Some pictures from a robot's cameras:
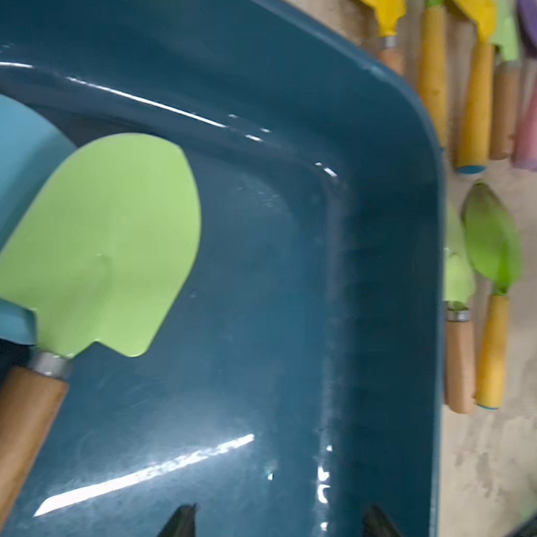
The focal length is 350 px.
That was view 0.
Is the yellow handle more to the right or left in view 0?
right
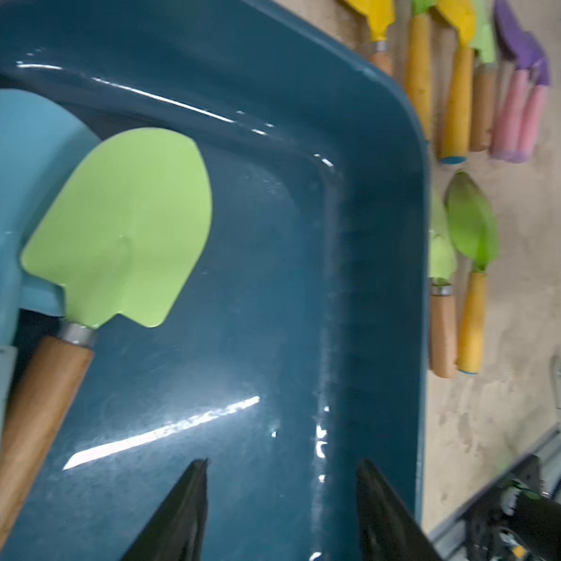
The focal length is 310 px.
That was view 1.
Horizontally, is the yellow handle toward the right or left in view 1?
right
